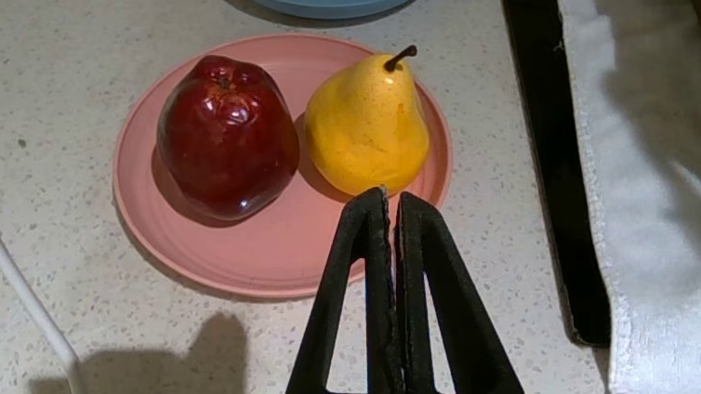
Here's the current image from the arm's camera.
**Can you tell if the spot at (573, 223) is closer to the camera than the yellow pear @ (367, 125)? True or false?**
false

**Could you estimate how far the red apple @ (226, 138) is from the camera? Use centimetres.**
29.7 centimetres

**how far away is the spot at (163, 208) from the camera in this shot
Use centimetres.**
35.0 centimetres

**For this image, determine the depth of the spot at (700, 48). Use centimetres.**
44.0 centimetres

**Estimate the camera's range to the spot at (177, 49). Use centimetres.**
44.9 centimetres

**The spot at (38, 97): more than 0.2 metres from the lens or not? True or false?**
true

